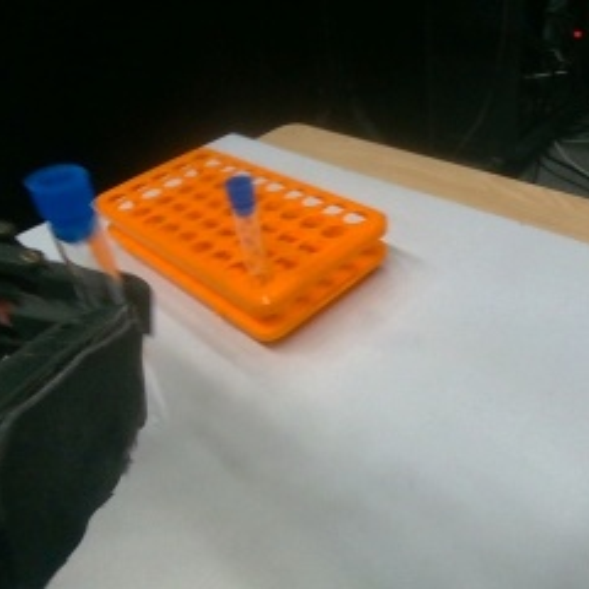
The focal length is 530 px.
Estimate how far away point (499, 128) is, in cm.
158.0
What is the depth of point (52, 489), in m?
0.064
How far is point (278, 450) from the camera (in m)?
0.296
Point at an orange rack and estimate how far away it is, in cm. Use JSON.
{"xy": [165, 209], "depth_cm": 43.1}
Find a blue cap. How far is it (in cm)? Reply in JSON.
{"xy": [57, 185], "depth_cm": 15.1}
